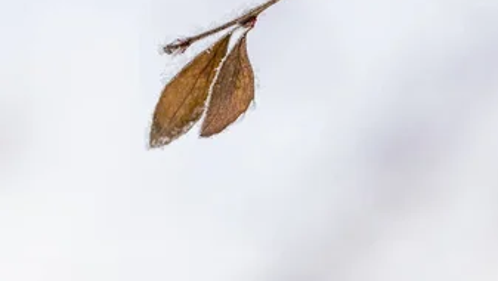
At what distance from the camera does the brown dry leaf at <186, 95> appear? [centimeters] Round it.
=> It's about 22 cm away.
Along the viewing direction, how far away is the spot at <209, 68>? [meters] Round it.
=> About 0.22 m.
